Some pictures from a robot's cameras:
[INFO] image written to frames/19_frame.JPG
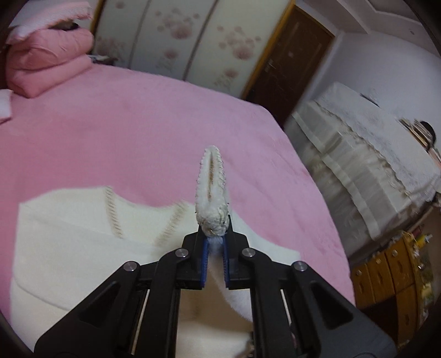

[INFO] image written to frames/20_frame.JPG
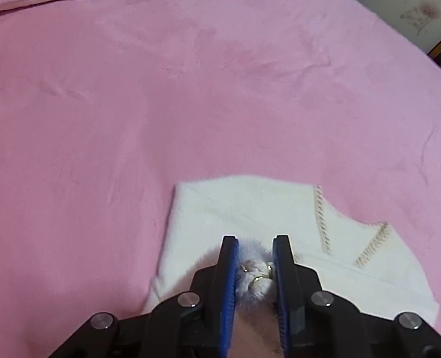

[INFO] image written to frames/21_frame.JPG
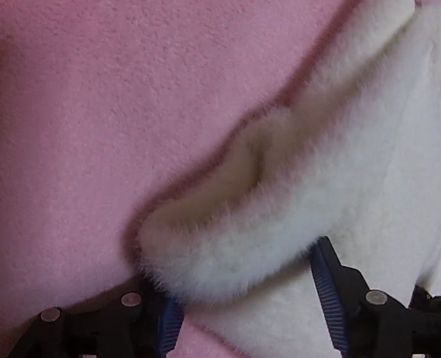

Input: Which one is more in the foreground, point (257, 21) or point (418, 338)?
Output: point (418, 338)
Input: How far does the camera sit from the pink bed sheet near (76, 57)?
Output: 6.7 cm
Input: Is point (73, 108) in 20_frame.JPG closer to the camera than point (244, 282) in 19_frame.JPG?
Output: no
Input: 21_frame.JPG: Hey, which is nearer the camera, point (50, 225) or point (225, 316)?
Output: point (50, 225)
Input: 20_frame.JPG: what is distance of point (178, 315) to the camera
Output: 7.9 cm
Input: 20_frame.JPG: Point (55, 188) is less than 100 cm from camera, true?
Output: yes
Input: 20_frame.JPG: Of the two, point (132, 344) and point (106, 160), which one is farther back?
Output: point (106, 160)
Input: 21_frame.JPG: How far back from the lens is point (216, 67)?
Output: 9.3 cm
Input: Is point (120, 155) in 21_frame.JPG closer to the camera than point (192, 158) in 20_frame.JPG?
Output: yes
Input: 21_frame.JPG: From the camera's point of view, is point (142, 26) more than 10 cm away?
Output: no
